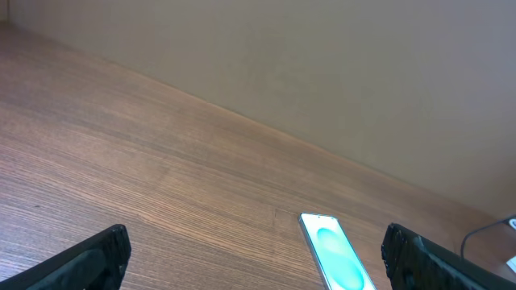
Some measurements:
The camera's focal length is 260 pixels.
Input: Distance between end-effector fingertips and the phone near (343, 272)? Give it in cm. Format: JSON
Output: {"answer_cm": 28.9}
